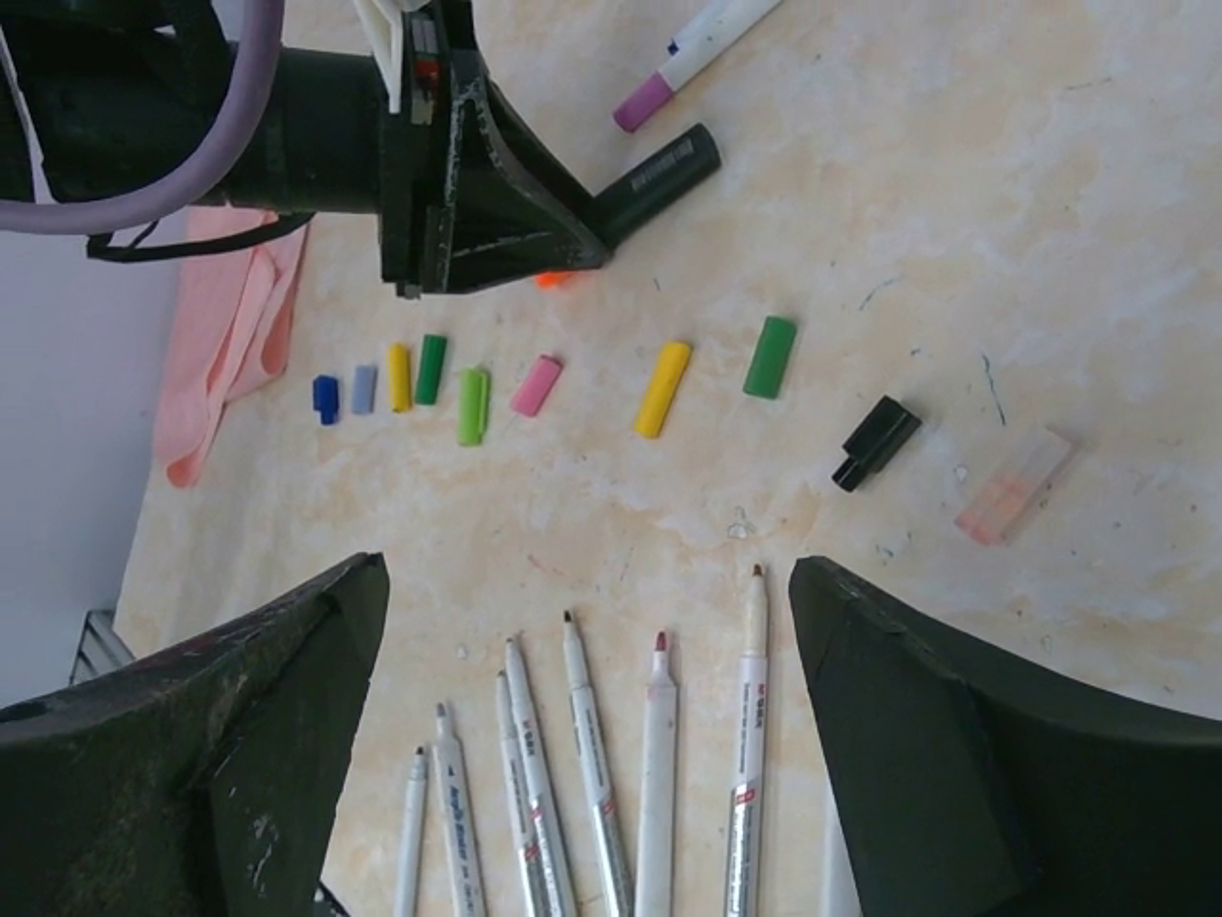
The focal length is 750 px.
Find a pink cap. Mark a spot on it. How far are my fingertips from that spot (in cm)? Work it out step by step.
Where the fingertips would meet: at (592, 566), depth ≈ 14.9 cm
Pink cap: at (545, 371), depth ≈ 36.5 cm
Forward = object depth - fingertip depth = 36.5 - 14.9 = 21.6 cm
Right of the fingertips ≈ -2.8 cm
Down from the fingertips ≈ -6.5 cm
Distance = √(forward² + right² + down²) = √(21.6² + (-2.8)² + (-6.5)²) = 22.7 cm
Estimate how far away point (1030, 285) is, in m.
0.235
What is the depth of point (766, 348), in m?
0.284
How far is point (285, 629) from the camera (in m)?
0.102
